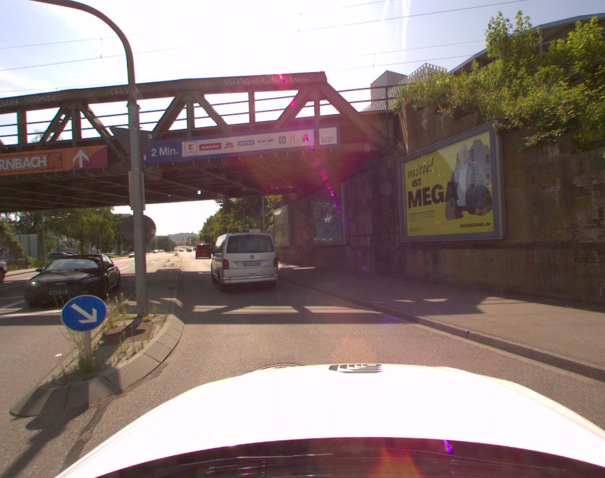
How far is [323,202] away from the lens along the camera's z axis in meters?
17.0

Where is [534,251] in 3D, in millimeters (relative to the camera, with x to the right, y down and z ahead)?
(5161, 289, 6489)

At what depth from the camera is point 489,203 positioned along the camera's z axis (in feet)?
24.1

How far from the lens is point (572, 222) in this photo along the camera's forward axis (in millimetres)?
5785

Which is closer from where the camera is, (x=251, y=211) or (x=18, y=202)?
(x=18, y=202)

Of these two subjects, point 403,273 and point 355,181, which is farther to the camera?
point 355,181

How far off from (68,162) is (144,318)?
526 inches

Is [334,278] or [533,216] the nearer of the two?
[533,216]

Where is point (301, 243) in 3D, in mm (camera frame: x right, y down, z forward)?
(71, 308, 21463)

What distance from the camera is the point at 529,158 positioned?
21.6 feet

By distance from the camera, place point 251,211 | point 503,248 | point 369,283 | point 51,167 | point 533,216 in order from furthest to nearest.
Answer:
1. point 251,211
2. point 51,167
3. point 369,283
4. point 503,248
5. point 533,216

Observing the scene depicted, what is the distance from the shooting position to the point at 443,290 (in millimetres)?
8072

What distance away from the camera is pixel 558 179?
19.8 feet

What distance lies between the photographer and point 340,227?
15.1 m

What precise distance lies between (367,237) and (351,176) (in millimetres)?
5217

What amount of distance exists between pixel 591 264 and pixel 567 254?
48 centimetres

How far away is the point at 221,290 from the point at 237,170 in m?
8.43

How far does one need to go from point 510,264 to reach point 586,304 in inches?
70.0

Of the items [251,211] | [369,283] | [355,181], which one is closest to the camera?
[369,283]

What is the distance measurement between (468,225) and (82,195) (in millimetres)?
24756

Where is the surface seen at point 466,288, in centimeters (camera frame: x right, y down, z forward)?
(443, 133, 810)

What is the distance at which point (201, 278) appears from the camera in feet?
54.0

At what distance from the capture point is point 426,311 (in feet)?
19.6
